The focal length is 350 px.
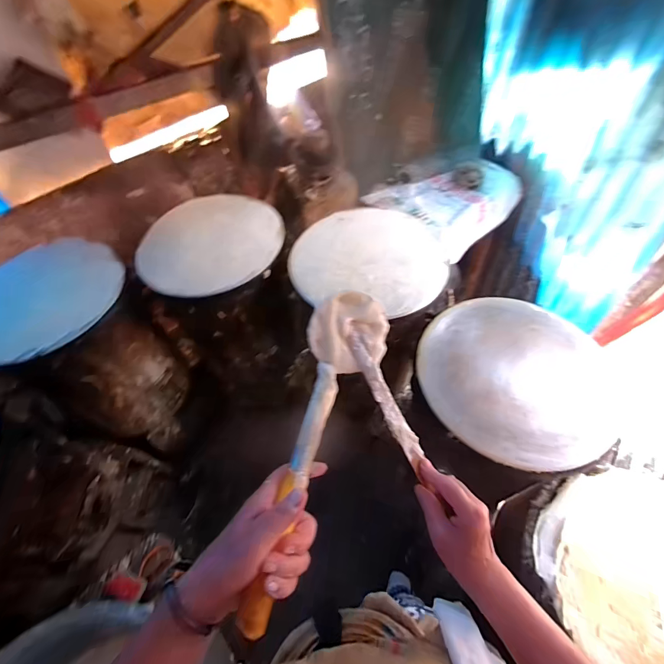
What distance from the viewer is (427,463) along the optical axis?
0.43 m

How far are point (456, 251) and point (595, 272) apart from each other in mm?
465

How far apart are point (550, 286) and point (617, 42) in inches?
28.48

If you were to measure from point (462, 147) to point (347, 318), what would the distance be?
3.779 feet

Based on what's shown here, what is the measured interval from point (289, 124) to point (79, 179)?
0.68 metres

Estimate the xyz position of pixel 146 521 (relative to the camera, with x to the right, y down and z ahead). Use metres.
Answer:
(-0.672, 0.690, 1.271)

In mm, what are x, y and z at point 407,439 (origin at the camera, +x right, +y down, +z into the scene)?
(93, 132, 430)

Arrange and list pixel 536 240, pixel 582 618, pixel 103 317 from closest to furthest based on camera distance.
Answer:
pixel 582 618
pixel 103 317
pixel 536 240

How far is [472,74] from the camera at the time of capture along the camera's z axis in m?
1.12

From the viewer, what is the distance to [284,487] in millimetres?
331

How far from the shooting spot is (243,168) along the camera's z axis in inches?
48.01

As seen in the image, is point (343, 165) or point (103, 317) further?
point (343, 165)

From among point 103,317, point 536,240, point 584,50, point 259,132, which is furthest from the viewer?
point 536,240

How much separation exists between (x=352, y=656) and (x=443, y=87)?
1.44 metres

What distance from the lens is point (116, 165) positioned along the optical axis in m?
1.05

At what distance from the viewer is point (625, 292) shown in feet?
3.66

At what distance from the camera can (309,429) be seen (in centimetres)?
37.0

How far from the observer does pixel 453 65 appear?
111.9cm

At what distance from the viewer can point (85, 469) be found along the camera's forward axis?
866mm

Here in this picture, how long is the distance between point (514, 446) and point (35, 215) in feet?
4.55

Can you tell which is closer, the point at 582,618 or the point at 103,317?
the point at 582,618

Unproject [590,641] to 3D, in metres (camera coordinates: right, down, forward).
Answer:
(0.399, 0.479, 0.541)

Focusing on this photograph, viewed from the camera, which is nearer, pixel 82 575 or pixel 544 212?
pixel 82 575
